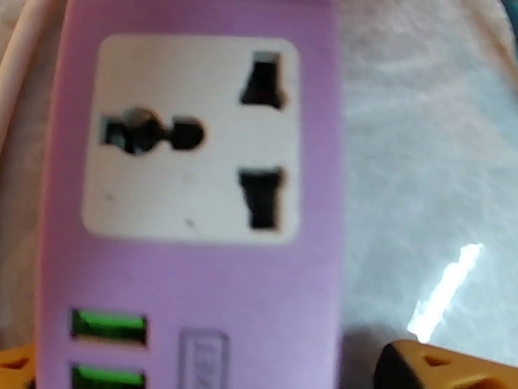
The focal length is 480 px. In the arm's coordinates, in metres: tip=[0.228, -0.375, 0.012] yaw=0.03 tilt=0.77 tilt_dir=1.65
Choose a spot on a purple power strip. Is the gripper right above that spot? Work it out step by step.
Purple power strip: at (236, 361)
Where the gripper would land: (188, 344)
Offset right in the picture ≈ 0.009 m
Offset up in the picture ≈ 0.003 m
Picture right, in the arm's axes = (cos(yaw), sin(yaw)) = (cos(0.03), sin(0.03)) = (1.000, 0.030)
Picture up, in the arm's axes = (-sin(yaw), cos(yaw)) = (-0.030, 1.000)
Move = offset right × picture right + offset up × picture up = 0.009 × (1.000, 0.030) + 0.003 × (-0.030, 1.000) = (0.009, 0.003) m
Goal = tip + move = (0.228, -0.375) + (0.009, 0.003) = (0.237, -0.372) m
Length of the move = √(0.009² + 0.003²) = 0.009 m
Lined up (within 0.02 m)? 0.009 < 0.02, so yes
